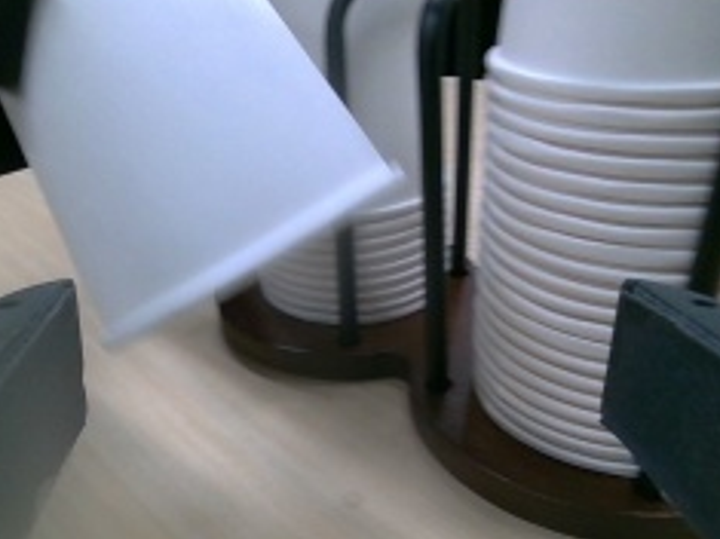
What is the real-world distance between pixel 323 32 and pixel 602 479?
0.484ft

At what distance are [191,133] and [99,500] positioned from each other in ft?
0.405

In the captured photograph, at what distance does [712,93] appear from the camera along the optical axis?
130 millimetres

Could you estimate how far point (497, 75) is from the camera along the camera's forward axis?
6.25 inches

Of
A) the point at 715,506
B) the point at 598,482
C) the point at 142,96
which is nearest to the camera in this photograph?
the point at 715,506

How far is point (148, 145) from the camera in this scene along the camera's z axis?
0.118 meters

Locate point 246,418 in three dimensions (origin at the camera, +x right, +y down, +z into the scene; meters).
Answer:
(-0.038, 0.049, 0.218)

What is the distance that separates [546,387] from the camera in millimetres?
174

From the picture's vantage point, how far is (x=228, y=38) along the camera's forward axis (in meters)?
0.117

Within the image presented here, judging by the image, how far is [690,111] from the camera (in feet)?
0.435

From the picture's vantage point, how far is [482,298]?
0.188 meters

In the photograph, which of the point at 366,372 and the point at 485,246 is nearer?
the point at 485,246

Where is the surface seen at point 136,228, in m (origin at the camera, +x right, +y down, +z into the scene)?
(-0.042, -0.008, 0.122)

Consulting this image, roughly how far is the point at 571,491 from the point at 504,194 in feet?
0.248

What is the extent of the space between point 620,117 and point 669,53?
0.014 m

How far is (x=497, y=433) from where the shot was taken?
19.0cm

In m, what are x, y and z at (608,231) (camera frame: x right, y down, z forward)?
(0.052, -0.008, 0.148)

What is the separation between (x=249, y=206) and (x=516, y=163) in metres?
0.070

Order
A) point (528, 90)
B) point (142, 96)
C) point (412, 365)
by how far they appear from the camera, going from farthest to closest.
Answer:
point (412, 365) > point (528, 90) > point (142, 96)

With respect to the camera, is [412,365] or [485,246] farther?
[412,365]

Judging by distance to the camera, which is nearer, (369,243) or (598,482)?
(598,482)

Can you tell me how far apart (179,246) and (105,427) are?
121 mm

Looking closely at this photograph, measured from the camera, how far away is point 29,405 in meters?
0.076
